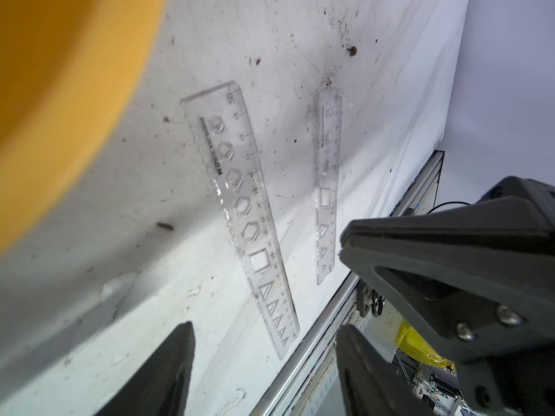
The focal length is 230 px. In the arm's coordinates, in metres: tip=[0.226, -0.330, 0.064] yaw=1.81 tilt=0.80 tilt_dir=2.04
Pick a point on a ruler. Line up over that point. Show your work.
Ruler: pixel (215, 109)
Going straight down, the gripper lands at: (206, 283)
Error right in the image ≈ 0.010 m
Error up in the image ≈ 0.084 m
Image right, in the arm's axes = (cos(yaw), sin(yaw)) = (cos(1.81), sin(1.81)) = (-0.237, 0.972)
Image up, in the arm's axes = (-sin(yaw), cos(yaw)) = (-0.972, -0.237)
Move = error right × image right + error up × image up = 0.010 × (-0.237, 0.972) + 0.084 × (-0.972, -0.237) = (-0.084, -0.010) m
Goal = tip + move = (0.226, -0.330) + (-0.084, -0.010) = (0.142, -0.340) m
Length of the move = √((-0.084)² + (-0.010)²) = 0.085 m
Lined up before the move (within 0.02 m)? 0.085 ≥ 0.02, so no
